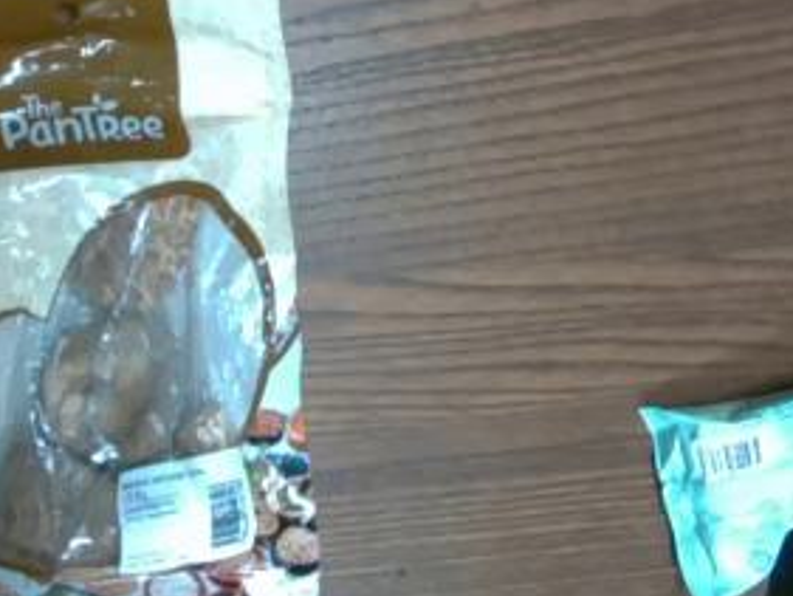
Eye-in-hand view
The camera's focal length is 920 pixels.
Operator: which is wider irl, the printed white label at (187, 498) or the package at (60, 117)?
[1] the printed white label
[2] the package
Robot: [2]
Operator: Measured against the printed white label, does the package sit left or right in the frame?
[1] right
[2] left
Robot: [2]
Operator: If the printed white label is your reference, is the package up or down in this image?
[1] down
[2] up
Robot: [2]
